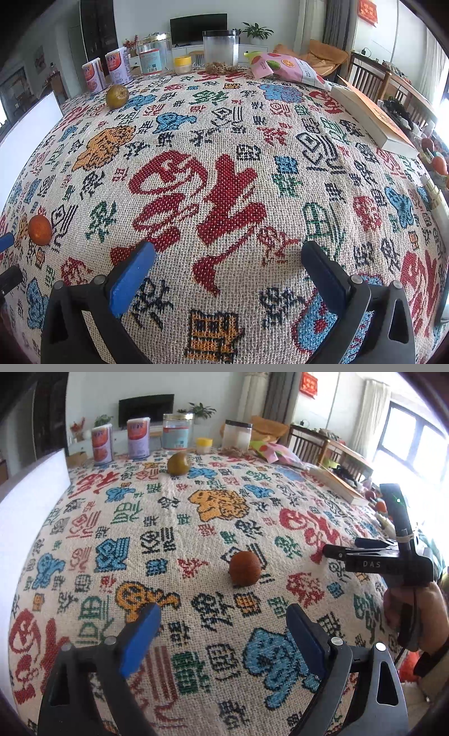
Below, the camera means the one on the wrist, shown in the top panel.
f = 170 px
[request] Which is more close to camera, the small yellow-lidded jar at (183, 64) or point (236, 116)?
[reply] Point (236, 116).
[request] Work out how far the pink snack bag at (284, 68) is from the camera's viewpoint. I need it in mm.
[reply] 280 millimetres.
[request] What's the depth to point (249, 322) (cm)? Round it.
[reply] 8 centimetres.
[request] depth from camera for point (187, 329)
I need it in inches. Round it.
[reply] 3 inches.
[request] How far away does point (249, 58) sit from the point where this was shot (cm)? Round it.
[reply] 32 centimetres.
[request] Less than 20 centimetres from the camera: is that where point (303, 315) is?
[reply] Yes.
